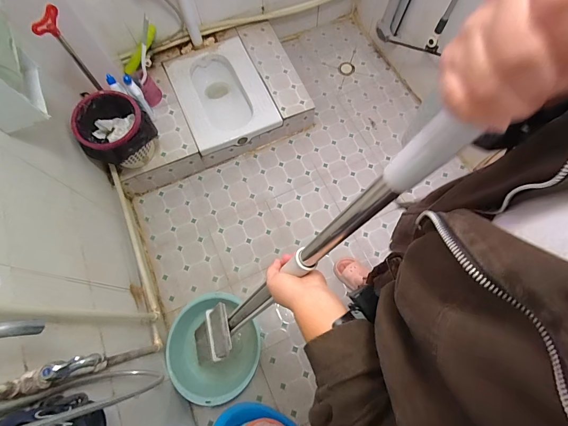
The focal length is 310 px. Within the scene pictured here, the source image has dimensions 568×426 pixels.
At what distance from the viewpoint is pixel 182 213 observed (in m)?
1.484

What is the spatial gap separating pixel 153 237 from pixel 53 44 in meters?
0.899

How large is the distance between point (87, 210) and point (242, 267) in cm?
64.2

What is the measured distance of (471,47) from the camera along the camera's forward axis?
16.9 centimetres

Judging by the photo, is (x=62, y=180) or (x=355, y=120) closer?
(x=62, y=180)

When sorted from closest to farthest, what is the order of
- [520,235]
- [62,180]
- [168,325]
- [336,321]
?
[520,235], [336,321], [62,180], [168,325]

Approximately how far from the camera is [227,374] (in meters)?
1.167

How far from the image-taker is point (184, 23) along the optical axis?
4.950 ft

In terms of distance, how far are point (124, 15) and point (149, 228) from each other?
96.6 centimetres

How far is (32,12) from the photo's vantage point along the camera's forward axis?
1.193 m

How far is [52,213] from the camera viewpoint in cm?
87.6

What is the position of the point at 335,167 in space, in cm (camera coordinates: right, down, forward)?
(26.3, -23.6, 157.0)

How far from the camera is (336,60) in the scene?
1874 millimetres

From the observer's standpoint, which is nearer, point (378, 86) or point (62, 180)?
point (62, 180)

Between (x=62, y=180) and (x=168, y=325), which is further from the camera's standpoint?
(x=168, y=325)

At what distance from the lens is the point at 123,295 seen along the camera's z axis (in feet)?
3.419

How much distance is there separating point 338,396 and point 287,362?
1025 mm

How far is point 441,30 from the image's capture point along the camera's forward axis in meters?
1.311

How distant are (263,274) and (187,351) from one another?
416mm

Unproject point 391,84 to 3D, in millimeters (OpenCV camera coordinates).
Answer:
(637, -758, 1803)

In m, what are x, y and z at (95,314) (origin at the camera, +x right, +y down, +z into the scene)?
(-0.478, 0.257, 0.772)

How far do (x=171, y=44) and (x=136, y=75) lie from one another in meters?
0.294

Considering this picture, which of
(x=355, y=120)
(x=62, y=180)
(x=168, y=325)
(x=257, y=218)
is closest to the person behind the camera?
(x=62, y=180)
